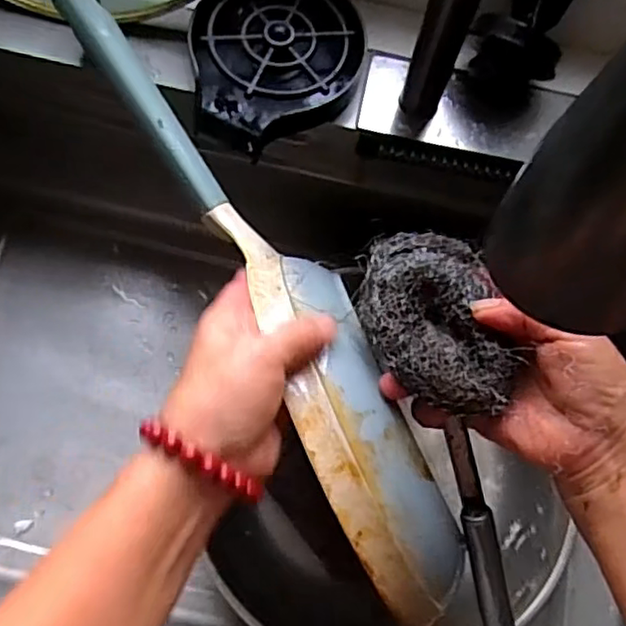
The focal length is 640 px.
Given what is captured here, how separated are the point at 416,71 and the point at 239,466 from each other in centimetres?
28.2

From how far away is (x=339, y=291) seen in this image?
39.9 cm

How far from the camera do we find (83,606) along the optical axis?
255 millimetres

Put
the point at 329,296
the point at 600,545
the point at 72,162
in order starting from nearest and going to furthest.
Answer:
the point at 600,545 → the point at 329,296 → the point at 72,162

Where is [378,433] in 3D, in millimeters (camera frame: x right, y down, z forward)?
(34, 62, 333)

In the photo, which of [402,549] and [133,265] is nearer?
[402,549]

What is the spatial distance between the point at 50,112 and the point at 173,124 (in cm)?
18.6

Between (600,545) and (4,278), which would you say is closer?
(600,545)

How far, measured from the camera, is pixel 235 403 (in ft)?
0.938

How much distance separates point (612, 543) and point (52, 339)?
49.4 centimetres

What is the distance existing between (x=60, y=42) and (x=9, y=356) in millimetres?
285

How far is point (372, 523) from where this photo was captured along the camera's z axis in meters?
0.322

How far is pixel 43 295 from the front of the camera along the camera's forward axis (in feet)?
1.999

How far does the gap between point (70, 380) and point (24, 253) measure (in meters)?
0.133

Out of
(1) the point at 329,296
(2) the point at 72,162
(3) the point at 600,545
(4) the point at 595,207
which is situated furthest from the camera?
(2) the point at 72,162

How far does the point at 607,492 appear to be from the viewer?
310mm

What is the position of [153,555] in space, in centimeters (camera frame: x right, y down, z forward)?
(-6.8, 10.4, 27.5)

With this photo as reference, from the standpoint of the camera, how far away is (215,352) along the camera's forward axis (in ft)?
1.000

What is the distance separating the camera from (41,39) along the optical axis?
1.545 ft

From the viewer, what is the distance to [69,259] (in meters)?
0.618

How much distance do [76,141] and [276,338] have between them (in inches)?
14.20

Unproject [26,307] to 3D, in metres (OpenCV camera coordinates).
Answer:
(-0.272, -0.005, 0.606)

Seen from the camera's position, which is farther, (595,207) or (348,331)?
(348,331)
